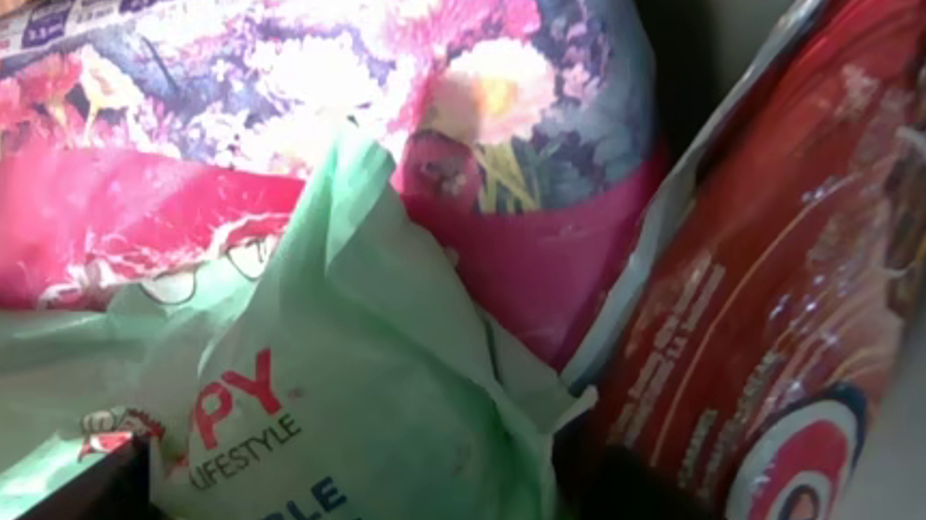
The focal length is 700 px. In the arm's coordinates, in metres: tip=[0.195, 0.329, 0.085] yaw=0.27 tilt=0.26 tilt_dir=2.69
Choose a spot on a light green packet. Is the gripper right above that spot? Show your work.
Light green packet: pixel (349, 415)
Spot straight below the gripper: (363, 482)
Gap right in the image ~ 0.001 m
Gap up in the image ~ 0.018 m
Image right, in the arm's axes = (cos(yaw), sin(yaw)) = (cos(0.27), sin(0.27)) = (0.964, 0.267)
Image up, in the arm's axes = (-sin(yaw), cos(yaw)) = (-0.267, 0.964)
Move = gap right * image right + gap up * image up = 0.001 * (0.964, 0.267) + 0.018 * (-0.267, 0.964) = (-0.004, 0.018) m
Target = tip + move = (0.195, 0.329) + (-0.004, 0.018) = (0.191, 0.347) m
Length of the move = sqrt((-0.004)**2 + 0.018**2) = 0.018 m
Lined up (within 0.02 m)? 0.018 < 0.02, so yes
